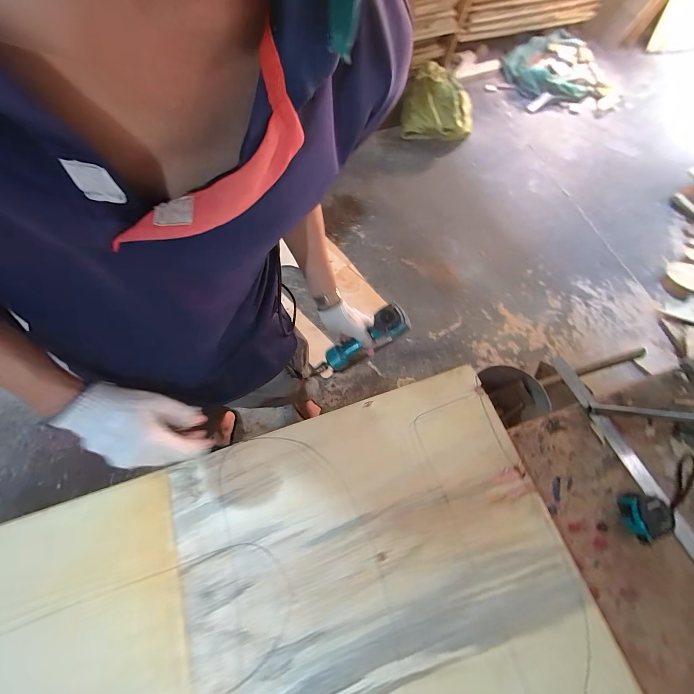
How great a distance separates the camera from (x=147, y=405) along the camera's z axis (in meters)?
0.356

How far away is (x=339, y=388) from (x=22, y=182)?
1.202m

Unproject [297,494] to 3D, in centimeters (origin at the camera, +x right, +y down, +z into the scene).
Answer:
(-8.1, 24.0, 48.9)

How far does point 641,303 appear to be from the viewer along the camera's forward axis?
1330 mm

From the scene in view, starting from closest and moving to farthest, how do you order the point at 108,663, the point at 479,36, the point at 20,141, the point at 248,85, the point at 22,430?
the point at 20,141 → the point at 248,85 → the point at 108,663 → the point at 22,430 → the point at 479,36

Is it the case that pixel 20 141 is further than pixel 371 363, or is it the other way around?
pixel 371 363

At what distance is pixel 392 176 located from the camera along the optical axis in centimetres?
169.5

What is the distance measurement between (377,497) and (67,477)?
1351 mm

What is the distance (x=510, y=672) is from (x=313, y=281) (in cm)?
65.2

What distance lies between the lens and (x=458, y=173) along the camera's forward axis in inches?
70.12

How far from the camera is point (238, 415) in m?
1.236

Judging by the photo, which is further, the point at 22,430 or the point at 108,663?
the point at 22,430

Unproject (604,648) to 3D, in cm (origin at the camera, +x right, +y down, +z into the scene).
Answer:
(35.0, 41.0, 40.9)

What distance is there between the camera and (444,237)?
5.526 feet

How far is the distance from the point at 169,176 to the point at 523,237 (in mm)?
1858

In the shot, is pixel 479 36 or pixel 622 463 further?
pixel 479 36

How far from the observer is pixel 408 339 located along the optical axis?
1.367 m

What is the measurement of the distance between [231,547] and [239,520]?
0.036 meters

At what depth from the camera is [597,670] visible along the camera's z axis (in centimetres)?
40.0

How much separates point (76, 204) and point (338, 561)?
0.510 m

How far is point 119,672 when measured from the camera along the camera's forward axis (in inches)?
15.79

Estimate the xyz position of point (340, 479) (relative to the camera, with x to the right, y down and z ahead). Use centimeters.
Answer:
(-1.0, 22.0, 50.1)

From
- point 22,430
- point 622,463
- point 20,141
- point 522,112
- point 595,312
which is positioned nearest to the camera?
point 20,141
